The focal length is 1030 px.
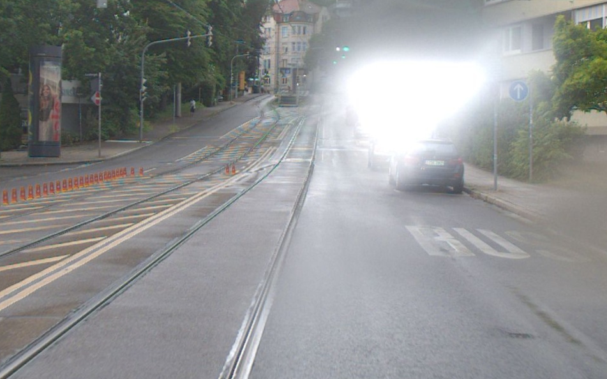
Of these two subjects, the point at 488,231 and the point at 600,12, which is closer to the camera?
the point at 488,231

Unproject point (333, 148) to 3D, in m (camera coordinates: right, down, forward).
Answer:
(1.53, -1.98, 52.50)

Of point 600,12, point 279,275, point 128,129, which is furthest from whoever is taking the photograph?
point 128,129

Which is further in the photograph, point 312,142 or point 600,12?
point 312,142

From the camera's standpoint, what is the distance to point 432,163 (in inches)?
1075

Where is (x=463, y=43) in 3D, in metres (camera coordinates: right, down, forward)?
(9.08, -7.91, 58.18)

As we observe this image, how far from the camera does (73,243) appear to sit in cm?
1374

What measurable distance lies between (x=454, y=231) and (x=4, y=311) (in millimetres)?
8680

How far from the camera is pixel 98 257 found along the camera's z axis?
12015 mm

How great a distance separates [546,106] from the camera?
3698 centimetres

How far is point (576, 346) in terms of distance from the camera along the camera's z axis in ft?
24.5

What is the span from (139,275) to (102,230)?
4.92m

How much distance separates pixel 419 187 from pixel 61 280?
1827 centimetres

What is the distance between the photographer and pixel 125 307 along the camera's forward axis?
9063mm

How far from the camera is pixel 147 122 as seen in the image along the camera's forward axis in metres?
71.2

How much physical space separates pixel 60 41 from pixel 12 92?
16.0 ft

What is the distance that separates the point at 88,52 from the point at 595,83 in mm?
27908

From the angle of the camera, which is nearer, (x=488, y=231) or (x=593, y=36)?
(x=488, y=231)

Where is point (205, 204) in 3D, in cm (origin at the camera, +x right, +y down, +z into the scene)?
(-194, 28, 2035)

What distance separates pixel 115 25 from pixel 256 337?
5136 centimetres

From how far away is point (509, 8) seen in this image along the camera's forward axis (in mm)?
52713

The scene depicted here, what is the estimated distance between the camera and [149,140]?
60.8 metres

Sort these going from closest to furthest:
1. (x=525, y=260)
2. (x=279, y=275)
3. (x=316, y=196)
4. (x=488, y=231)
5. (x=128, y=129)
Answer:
(x=279, y=275)
(x=525, y=260)
(x=488, y=231)
(x=316, y=196)
(x=128, y=129)
